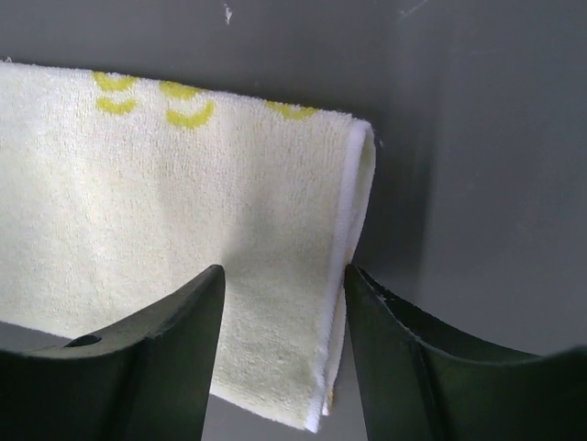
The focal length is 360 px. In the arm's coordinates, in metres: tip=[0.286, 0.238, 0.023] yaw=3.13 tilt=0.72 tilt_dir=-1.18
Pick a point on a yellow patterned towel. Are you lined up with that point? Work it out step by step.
Yellow patterned towel: pixel (139, 183)
Where the gripper would land if lowered vertically: (284, 272)
Gap right in the image ~ -0.061 m
Gap up in the image ~ 0.035 m
Image right, in the arm's axes = (cos(yaw), sin(yaw)) = (cos(3.13), sin(3.13)) = (-1.000, 0.012)
Image up, in the arm's axes = (-sin(yaw), cos(yaw)) = (-0.012, -1.000)
Move = gap right * image right + gap up * image up = -0.061 * (-1.000, 0.012) + 0.035 * (-0.012, -1.000) = (0.061, -0.036) m
Target = tip + move = (0.286, 0.238) + (0.061, -0.036) = (0.347, 0.202) m
Distance to move = sqrt(0.061**2 + (-0.036)**2) = 0.071 m
Lined up (within 0.02 m)? 0.071 >= 0.02, so no
